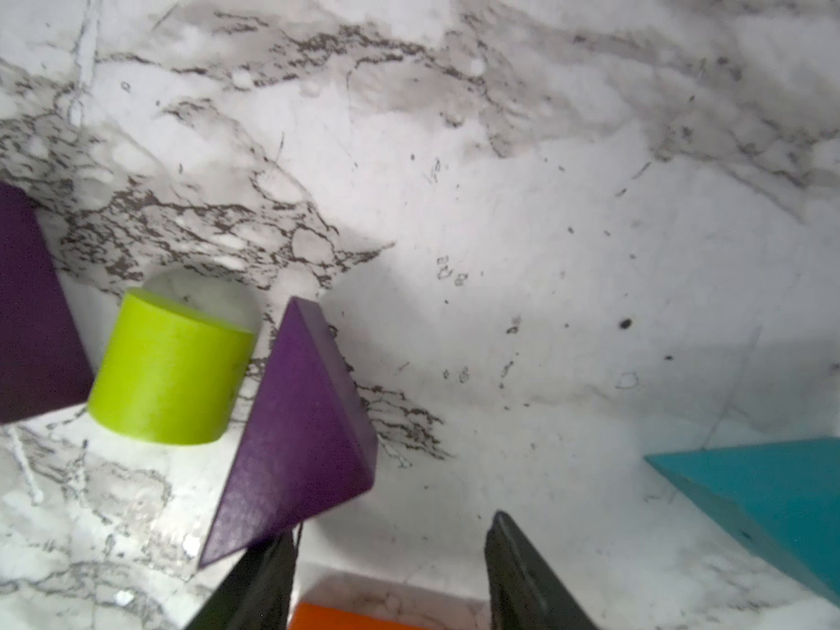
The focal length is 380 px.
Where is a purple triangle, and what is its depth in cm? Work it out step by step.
Pixel: (299, 429)
Edges: (244, 430), (374, 475)
Size in the image = sqrt((374 - 244)^2 + (475 - 430)^2) = 138 px
Real size ≈ 2.9 cm
Depth = focal length * real size / size in the image = 380 * 2.9 / 138 = 8.0 cm
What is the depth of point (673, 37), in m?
0.107
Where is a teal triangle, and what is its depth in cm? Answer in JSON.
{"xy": [827, 522], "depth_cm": 8.0}
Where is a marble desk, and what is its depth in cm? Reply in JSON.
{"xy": [567, 233], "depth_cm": 10.7}
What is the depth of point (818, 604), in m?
0.107
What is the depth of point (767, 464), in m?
0.095
